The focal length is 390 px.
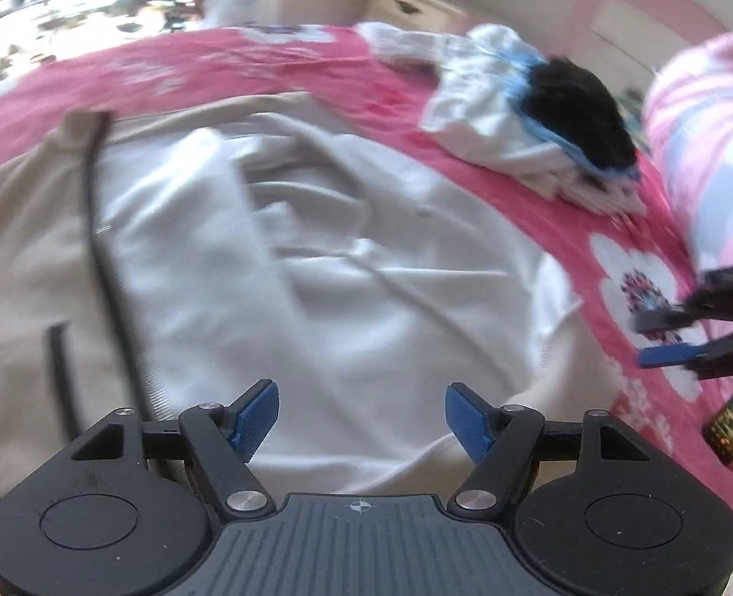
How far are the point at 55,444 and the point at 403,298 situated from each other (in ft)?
0.79

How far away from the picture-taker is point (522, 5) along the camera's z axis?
112.0cm

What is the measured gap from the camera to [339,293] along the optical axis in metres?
0.26

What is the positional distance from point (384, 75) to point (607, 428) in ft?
2.09

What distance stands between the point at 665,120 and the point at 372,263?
2.789ft

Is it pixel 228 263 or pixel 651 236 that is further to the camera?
pixel 651 236

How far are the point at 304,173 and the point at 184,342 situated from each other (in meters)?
0.19

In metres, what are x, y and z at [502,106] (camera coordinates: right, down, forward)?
(0.201, -0.281, 0.499)

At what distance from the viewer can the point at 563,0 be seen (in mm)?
968

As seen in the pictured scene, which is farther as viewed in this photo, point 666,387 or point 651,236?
point 651,236

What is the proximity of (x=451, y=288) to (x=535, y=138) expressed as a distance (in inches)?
14.31

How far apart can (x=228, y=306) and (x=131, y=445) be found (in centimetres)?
16.7

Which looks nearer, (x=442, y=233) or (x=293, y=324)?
(x=293, y=324)

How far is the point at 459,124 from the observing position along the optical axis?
45.5 cm

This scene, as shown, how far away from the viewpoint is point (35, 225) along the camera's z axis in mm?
237

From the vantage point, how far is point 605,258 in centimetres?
43.5

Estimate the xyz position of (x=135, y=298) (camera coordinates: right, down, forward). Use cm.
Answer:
(-15.6, 0.0, 23.0)

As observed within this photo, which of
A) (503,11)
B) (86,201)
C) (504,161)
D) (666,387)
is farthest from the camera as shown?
(503,11)

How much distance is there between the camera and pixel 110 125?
12.07 inches

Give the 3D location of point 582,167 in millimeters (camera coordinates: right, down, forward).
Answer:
(316, -190, 484)

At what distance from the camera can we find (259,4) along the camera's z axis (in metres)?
1.38

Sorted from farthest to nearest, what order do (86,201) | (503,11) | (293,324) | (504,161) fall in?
(503,11) → (504,161) → (86,201) → (293,324)

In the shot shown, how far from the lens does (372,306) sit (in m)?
0.26
